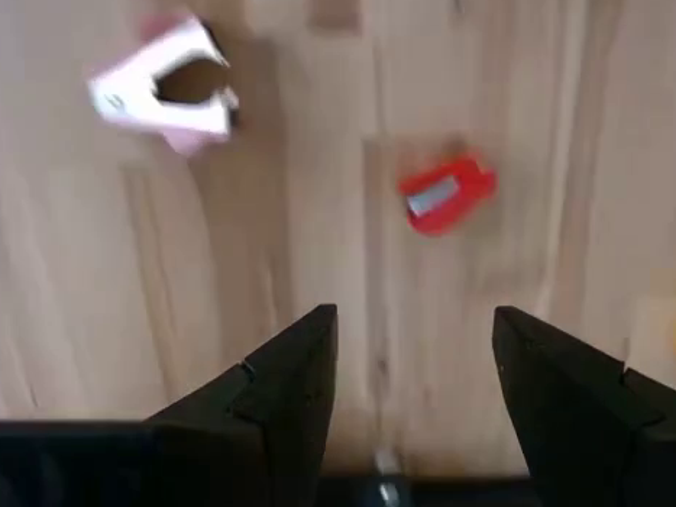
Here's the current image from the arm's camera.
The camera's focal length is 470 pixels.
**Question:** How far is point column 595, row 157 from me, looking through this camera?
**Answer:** 0.196 m

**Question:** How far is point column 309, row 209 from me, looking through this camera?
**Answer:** 0.206 m

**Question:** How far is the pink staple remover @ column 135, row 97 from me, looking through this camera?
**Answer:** 0.180 m

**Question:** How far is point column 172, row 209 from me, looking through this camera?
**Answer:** 0.207 m

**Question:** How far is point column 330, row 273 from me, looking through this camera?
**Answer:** 0.215 m

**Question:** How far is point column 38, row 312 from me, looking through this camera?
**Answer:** 0.223 m

